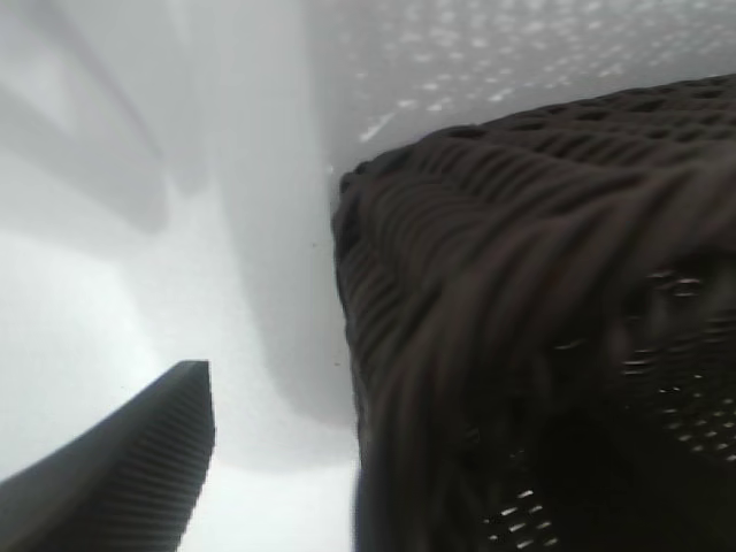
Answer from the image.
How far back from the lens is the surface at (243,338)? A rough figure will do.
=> Around 0.18 m.
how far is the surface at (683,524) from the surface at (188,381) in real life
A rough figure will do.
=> Around 0.08 m.
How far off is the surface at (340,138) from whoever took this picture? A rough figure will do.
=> Around 0.16 m.
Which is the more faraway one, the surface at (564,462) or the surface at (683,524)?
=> The surface at (564,462).
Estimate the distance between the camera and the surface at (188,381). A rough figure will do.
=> Around 0.10 m.
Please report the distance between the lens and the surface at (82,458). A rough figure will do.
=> Around 0.08 m.
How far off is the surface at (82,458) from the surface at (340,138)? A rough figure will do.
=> Around 0.10 m.
